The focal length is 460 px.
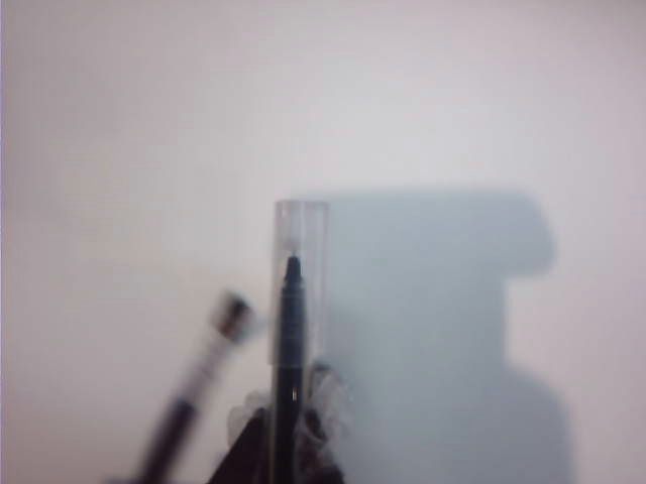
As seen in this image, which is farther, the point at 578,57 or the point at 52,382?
the point at 52,382

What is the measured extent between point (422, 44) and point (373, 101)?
2.2cm

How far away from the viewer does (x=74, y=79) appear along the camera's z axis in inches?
6.52

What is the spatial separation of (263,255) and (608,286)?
0.10 metres

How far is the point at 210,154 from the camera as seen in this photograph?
0.506ft

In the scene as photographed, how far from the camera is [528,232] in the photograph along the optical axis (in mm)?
134

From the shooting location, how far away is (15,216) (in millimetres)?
167

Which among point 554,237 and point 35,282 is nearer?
point 554,237

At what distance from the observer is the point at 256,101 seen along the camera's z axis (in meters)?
0.15

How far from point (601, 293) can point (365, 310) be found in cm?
6.6

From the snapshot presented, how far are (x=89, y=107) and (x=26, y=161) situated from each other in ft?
0.10

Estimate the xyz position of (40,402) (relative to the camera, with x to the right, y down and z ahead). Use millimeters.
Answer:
(-99, 56, 158)

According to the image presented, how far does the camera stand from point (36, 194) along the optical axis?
0.544ft

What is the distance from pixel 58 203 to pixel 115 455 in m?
0.09

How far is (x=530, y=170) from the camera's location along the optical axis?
0.14 m

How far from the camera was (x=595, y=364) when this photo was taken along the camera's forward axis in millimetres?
128

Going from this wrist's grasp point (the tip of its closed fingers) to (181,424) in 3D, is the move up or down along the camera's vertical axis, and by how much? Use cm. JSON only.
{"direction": "down", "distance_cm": 2.2}

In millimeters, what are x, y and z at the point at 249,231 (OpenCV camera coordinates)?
(-26, -3, 150)

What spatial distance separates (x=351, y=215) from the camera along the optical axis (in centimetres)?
14.4

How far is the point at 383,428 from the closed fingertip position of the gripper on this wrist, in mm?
52

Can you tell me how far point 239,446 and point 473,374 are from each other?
0.08m

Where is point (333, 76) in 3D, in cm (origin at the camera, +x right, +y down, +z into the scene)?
(0.2, -5.3, 14.8)

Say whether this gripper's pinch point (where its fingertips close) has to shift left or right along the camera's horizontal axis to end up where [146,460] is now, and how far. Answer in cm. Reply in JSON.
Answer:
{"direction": "left", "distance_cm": 5.0}

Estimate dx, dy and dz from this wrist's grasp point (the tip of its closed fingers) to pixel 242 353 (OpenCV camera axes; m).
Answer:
(-0.019, -0.001, 0.051)
